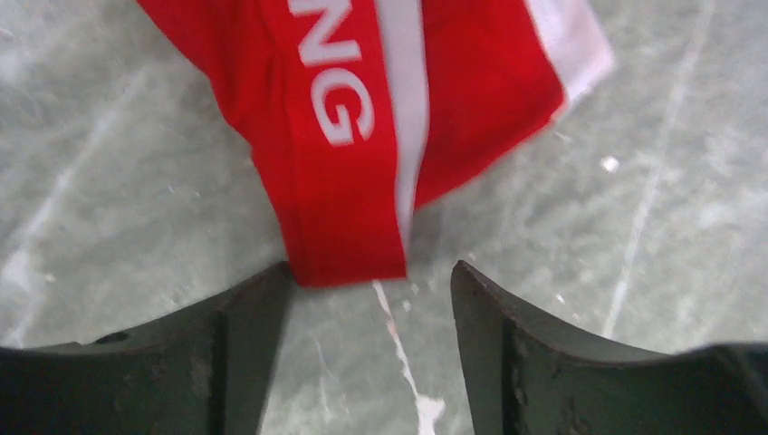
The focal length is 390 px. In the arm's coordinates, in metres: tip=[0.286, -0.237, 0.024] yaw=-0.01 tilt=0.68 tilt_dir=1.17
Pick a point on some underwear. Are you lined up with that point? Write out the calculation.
Underwear: pixel (382, 94)
Going straight down, the gripper lands at: (366, 265)
Gap right in the image ≈ 0.003 m
Gap up in the image ≈ 0.062 m
Image right, in the arm's axes = (cos(yaw), sin(yaw)) = (cos(-0.01), sin(-0.01)) = (1.000, -0.010)
Image up, in the arm's axes = (-sin(yaw), cos(yaw)) = (0.010, 1.000)
Move = gap right × image right + gap up × image up = 0.003 × (1.000, -0.010) + 0.062 × (0.010, 1.000) = (0.004, 0.062) m
Target = tip + move = (0.286, -0.237) + (0.004, 0.062) = (0.290, -0.175) m
Distance to move = √(0.004² + 0.062²) = 0.062 m
Lined up (within 0.02 m)? 0.062 ≥ 0.02, so no
